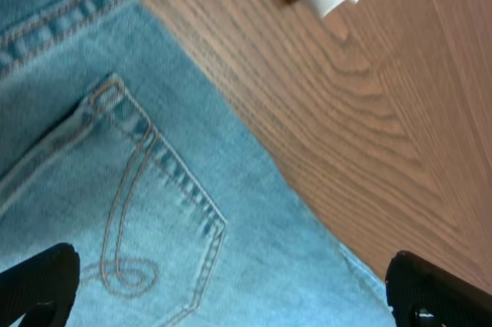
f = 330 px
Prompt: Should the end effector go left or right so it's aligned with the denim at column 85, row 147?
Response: Looks like left.

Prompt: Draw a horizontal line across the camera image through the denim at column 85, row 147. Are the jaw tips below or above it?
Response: In the camera image, the jaw tips are below the denim at column 85, row 147.

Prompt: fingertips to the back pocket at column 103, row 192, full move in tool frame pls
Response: It's 6.6 cm left, 2.1 cm down and 6.7 cm forward in the gripper's frame.

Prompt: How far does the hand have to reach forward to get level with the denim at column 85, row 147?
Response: Close to 6.6 cm.

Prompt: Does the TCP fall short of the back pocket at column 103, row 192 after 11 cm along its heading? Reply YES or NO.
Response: NO

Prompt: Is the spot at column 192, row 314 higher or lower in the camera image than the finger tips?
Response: The spot at column 192, row 314 is lower in the camera image.

